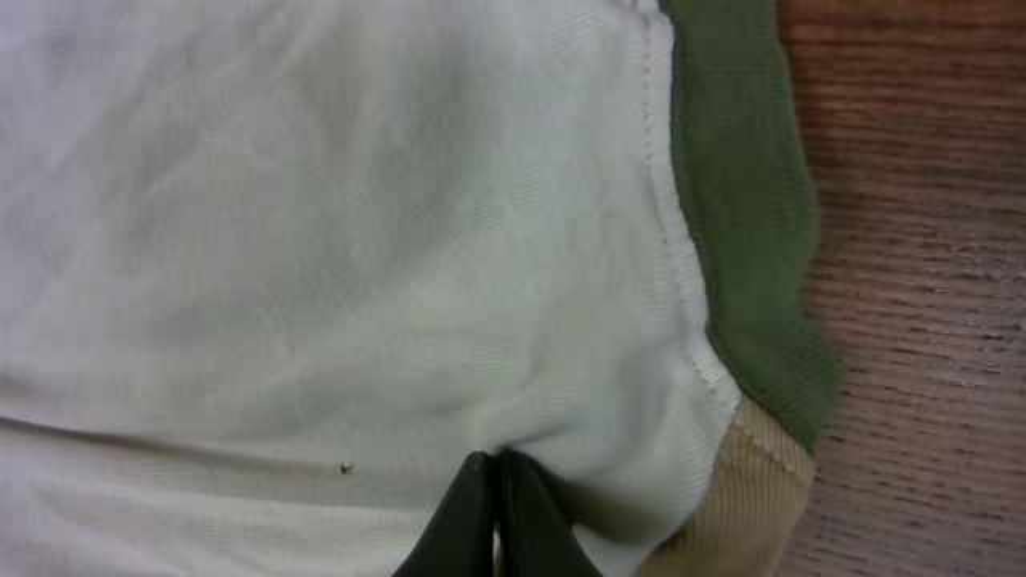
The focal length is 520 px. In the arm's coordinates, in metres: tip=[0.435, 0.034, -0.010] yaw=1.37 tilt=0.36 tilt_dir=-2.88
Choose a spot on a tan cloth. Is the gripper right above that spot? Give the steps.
Tan cloth: at (728, 544)
Going straight down, the gripper lands at: (510, 468)
Error right in the image ~ 0.038 m
Error up in the image ~ -0.008 m
Image right, in the arm's axes = (cos(yaw), sin(yaw)) = (cos(1.37), sin(1.37)) = (0.199, 0.980)
Image up, in the arm's axes = (-sin(yaw), cos(yaw)) = (-0.980, 0.199)
Move = error right * image right + error up * image up = 0.038 * (0.199, 0.980) + (-0.008) * (-0.980, 0.199) = (0.015, 0.036) m
Target = tip + move = (0.435, 0.034) + (0.015, 0.036) = (0.450, 0.070) m
Length of the move = sqrt(0.015**2 + 0.036**2) = 0.039 m
Lined up (within 0.02 m)? 0.039 >= 0.02, so no
